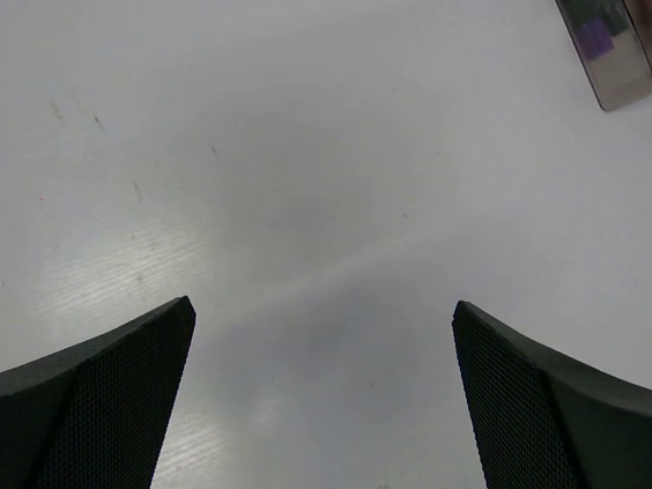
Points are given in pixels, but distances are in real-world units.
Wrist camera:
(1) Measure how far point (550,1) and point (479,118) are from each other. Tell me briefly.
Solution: roughly 0.150 metres
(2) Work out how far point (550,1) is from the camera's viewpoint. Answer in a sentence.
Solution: Its depth is about 0.434 metres.
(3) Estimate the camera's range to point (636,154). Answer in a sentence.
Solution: It's 0.439 metres away.
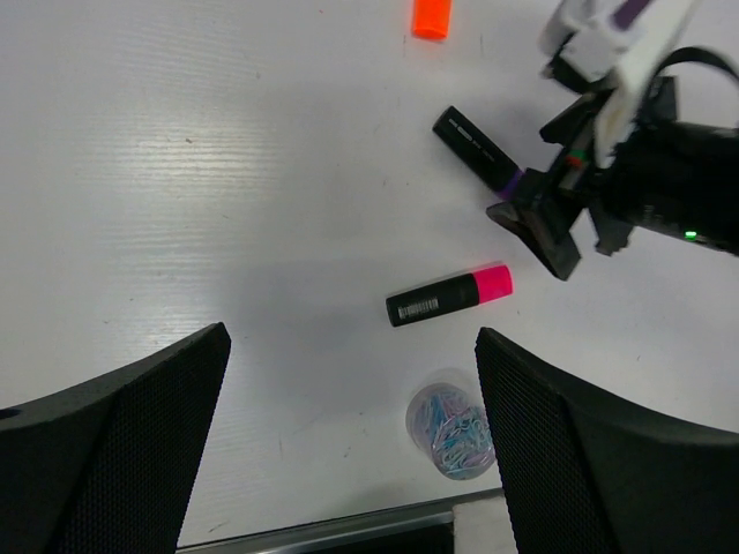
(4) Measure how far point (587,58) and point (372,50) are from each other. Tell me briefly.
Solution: roughly 0.186 metres
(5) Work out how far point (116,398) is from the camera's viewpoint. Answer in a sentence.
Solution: Its depth is about 0.086 metres.
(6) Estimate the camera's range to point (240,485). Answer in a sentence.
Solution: It's 0.346 metres away.
